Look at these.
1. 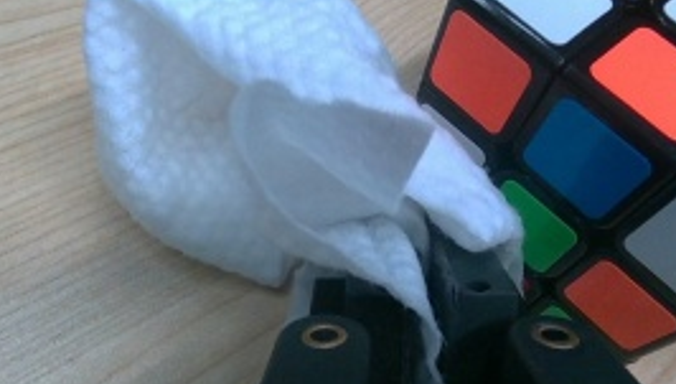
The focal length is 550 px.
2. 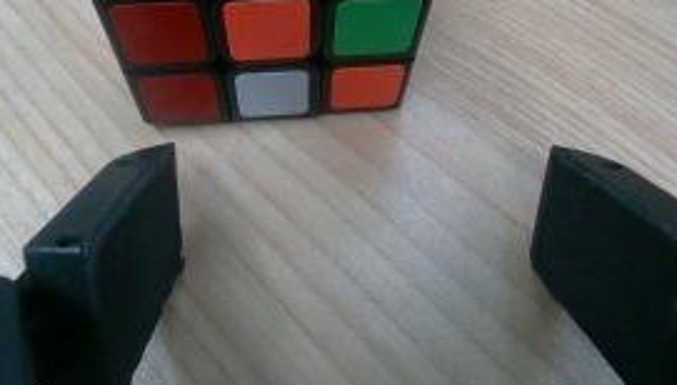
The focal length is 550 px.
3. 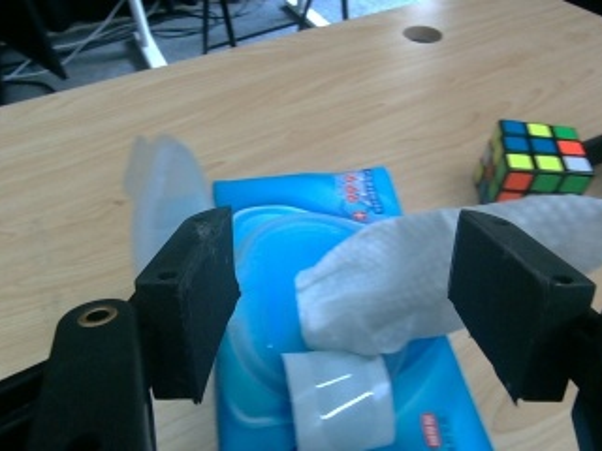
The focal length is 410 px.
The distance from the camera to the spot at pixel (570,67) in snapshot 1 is seventy millimetres.
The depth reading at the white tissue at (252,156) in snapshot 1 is seventy-eight millimetres.
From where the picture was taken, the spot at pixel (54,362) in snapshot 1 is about ninety-six millimetres away.
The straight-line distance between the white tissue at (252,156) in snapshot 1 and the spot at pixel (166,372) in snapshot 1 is forty-six millimetres.
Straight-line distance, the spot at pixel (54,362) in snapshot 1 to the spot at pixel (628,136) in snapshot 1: ninety-seven millimetres.
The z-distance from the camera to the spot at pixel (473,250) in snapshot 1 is eighty millimetres.
